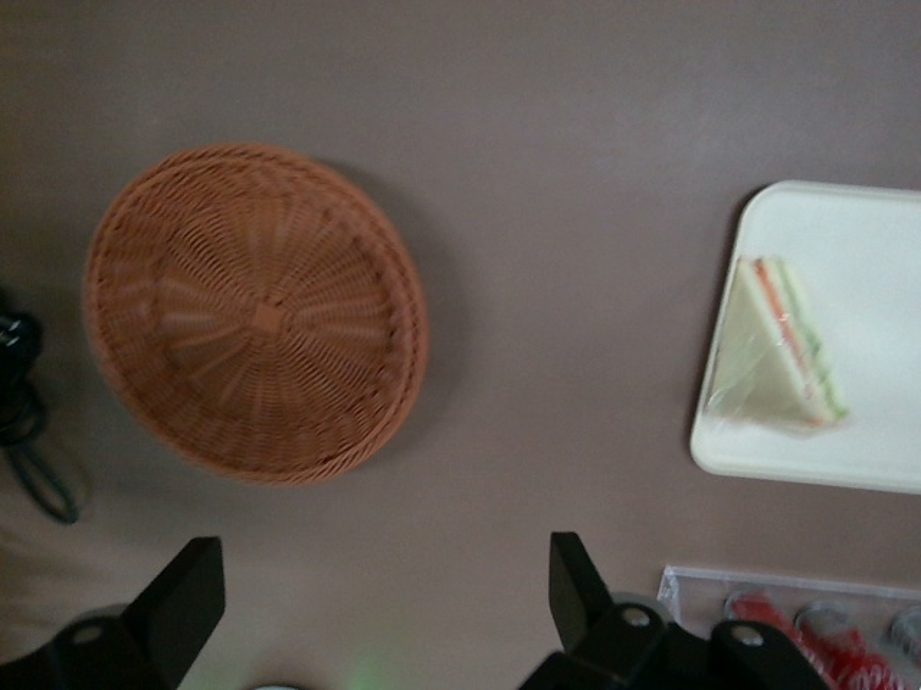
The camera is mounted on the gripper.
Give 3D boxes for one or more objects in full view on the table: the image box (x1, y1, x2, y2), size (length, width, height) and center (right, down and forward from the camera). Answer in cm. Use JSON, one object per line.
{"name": "brown wicker basket", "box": [85, 144, 429, 483], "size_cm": [28.1, 27.8, 5.4], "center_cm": [-17.0, -2.2, 48.9]}

